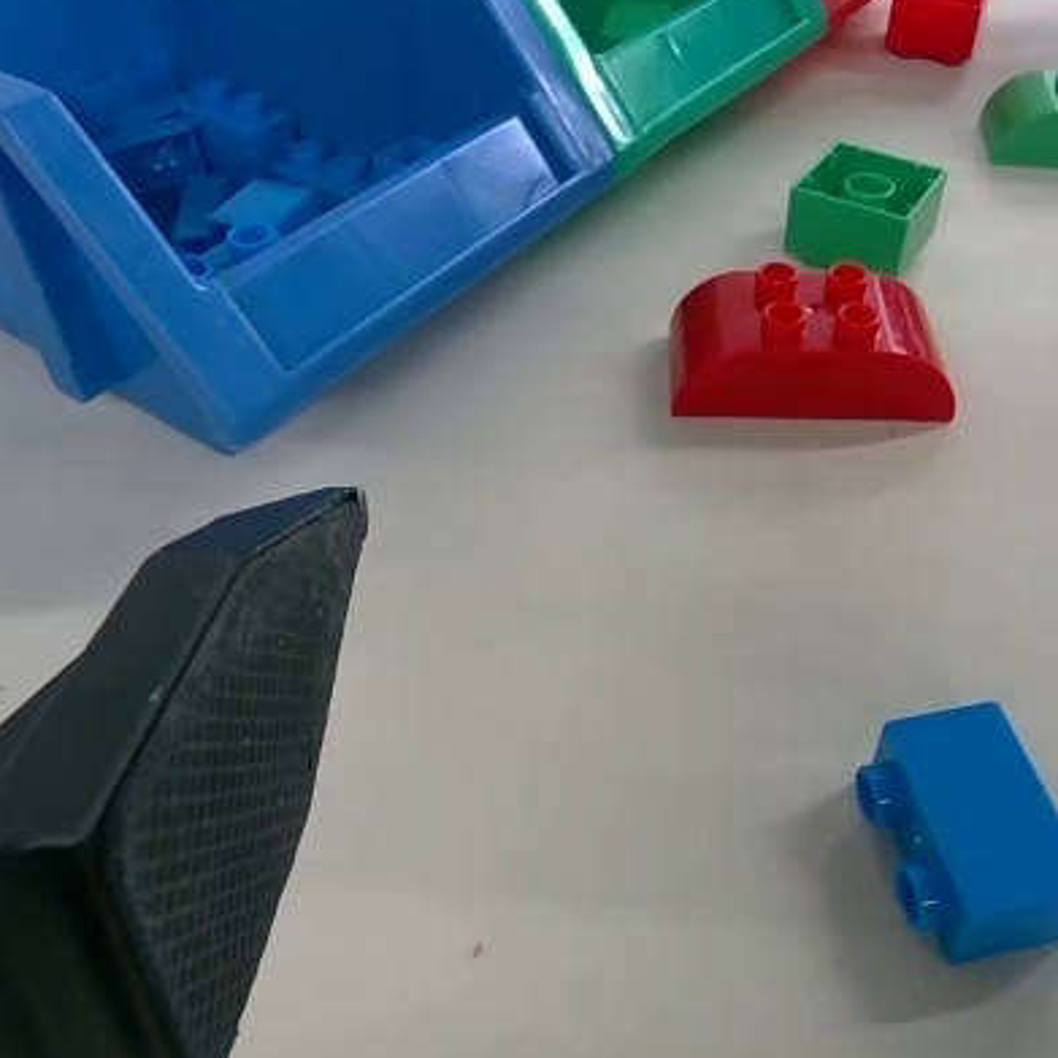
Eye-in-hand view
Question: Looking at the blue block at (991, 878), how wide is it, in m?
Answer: 0.024 metres

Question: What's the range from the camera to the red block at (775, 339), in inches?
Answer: 9.0 inches

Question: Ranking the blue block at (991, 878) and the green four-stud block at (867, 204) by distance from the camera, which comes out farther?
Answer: The green four-stud block

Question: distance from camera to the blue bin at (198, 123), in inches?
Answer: 11.6 inches

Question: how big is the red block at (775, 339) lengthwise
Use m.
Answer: 0.058 metres

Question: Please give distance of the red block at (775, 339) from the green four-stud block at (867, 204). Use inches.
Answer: 2.7 inches

